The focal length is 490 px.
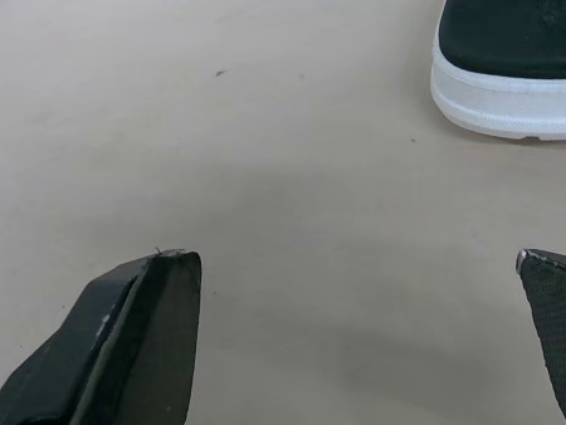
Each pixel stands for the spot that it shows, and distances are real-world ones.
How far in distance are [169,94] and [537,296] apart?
0.21 meters

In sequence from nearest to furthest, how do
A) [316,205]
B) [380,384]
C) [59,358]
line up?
1. [59,358]
2. [380,384]
3. [316,205]

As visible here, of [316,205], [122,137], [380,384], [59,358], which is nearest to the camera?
[59,358]

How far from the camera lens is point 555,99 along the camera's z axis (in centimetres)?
16.1

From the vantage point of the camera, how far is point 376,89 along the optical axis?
210mm

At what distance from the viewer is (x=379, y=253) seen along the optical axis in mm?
151

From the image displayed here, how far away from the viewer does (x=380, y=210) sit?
164 mm

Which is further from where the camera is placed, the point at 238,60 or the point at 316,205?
the point at 238,60

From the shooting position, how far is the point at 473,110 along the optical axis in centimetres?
17.8

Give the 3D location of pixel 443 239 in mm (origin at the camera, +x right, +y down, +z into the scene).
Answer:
(49, 8, 148)

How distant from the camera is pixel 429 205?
0.521ft

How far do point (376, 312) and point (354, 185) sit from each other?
5.5 centimetres

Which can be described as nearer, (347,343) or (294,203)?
(347,343)

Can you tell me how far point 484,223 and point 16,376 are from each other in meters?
0.13

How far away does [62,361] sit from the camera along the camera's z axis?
0.202ft

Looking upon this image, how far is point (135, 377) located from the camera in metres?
0.07

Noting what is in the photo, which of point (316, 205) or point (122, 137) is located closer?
point (316, 205)

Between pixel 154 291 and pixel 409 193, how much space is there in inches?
4.35

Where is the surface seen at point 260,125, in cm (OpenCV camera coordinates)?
(-1.0, -3.8, 21.8)

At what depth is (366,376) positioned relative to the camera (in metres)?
0.12

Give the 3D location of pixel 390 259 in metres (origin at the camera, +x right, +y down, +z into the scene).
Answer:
(0.032, 0.014, 0.148)

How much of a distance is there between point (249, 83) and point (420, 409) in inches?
7.02

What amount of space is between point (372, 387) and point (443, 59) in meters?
0.13
